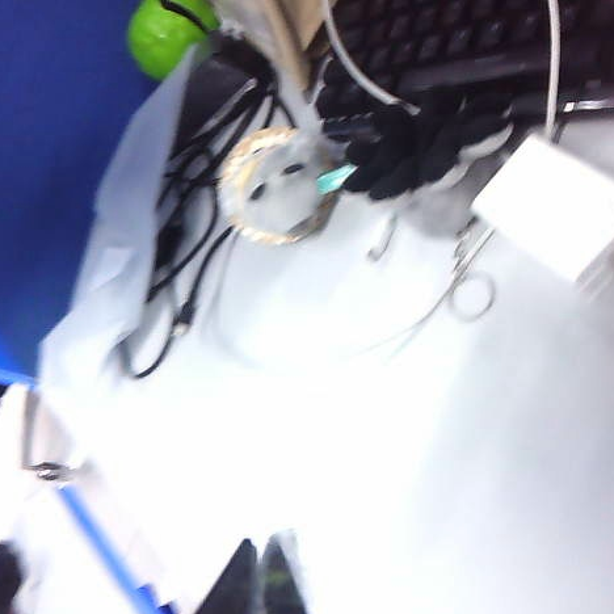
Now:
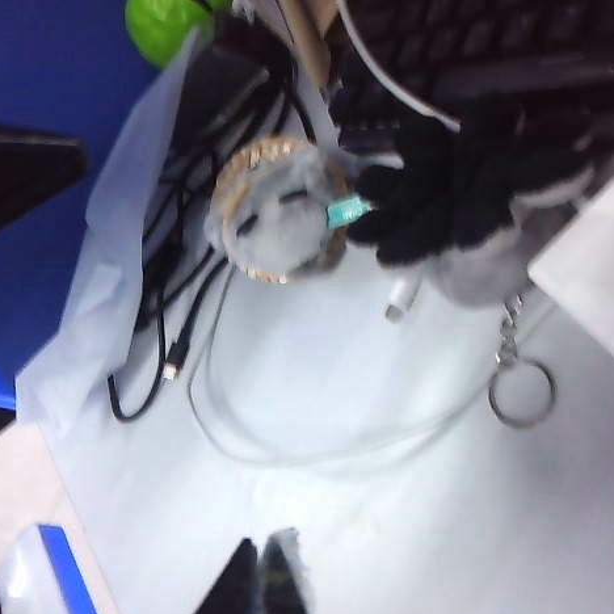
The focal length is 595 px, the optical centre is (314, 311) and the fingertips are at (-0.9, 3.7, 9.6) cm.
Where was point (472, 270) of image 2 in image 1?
[434, 205]
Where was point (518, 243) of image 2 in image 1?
[465, 185]
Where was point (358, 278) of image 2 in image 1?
[343, 235]
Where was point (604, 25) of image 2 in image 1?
[516, 36]
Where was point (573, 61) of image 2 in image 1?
[497, 60]
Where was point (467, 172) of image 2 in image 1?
[427, 138]
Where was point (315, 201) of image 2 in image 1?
[309, 173]
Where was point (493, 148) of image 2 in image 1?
[445, 121]
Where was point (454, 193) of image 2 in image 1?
[419, 151]
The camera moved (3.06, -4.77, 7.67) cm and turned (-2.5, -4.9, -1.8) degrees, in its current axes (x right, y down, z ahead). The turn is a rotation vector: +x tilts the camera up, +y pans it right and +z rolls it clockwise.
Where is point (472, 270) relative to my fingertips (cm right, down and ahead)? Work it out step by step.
In image 1: (434, 205)
Lens distortion: small
Without the rotation = (434, 205) rotated by (2.5, 4.9, 1.8) degrees = (493, 180)
Shift in y = 180 - 270 = -90 px
Pixels from centre = 180 - 311 = -131 px
Depth = (focal length × move down - pixels from centre × move ahead) / shift = (595 × (-4.77) - (-131) × 7.67) / (-90) = (-2838.15 - (-1004.77)) / (-90) = -1833.38 / (-90) = 20.4 cm
Right of the camera = (x - centre x) × depth / focal length = (472 - 314) × 20.4 / 595 = 5.4 cm
Down from the camera = (y - centre y) × depth / focal length = (270 - 311) × 20.4 / 595 = -1.4 cm
Offset = (right, down, depth) - fingertips = (5.4, -1.4, 20.4) - (-0.9, 3.7, 9.6) = (6.3, -5.1, 10.8) cm
Would the fingertips close on that exact spot? no
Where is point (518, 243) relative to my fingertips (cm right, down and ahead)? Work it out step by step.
In image 1: (465, 185)
Lens distortion: small
Without the rotation = (465, 185) rotated by (2.5, 4.9, 1.8) degrees = (527, 160)
Shift in y = 160 - 243 = -83 px
Pixels from centre = 160 - 311 = -151 px
Depth = (focal length × move down - pixels from centre × move ahead) / shift = (595 × (-4.77) - (-151) × 7.67) / (-83) = (-2838.15 - (-1158.17)) / (-83) = -1679.98 / (-83) = 20.2 cm
Right of the camera = (x - centre x) × depth / focal length = (518 - 314) × 20.2 / 595 = 6.9 cm
Down from the camera = (y - centre y) × depth / focal length = (243 - 311) × 20.2 / 595 = -2.3 cm
Offset = (right, down, depth) - fingertips = (6.9, -2.3, 20.2) - (-0.9, 3.7, 9.6) = (7.8, -6.0, 10.6) cm
Would the fingertips close on that exact spot? no
